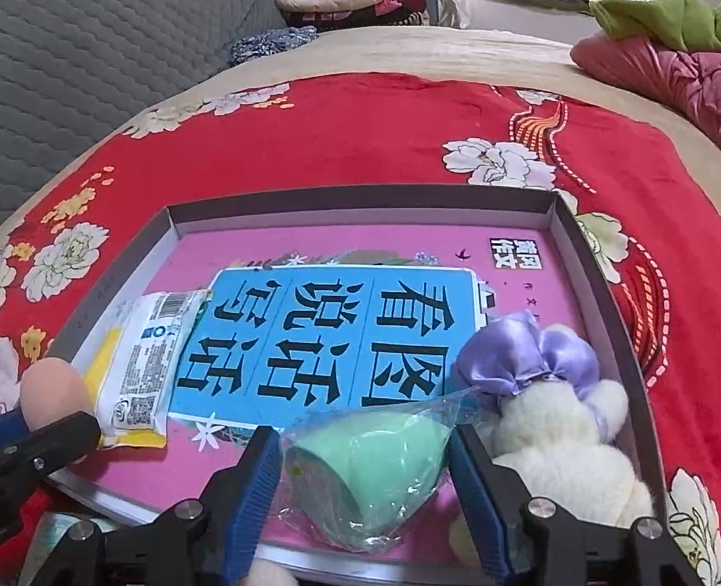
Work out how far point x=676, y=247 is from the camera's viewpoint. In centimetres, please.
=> 22.2
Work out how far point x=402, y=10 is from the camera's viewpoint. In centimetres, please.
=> 143.0
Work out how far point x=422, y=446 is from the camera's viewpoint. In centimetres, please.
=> 10.9
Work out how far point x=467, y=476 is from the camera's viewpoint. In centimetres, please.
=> 9.1
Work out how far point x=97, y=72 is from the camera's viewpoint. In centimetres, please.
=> 59.1
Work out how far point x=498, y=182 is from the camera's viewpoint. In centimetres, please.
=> 29.6
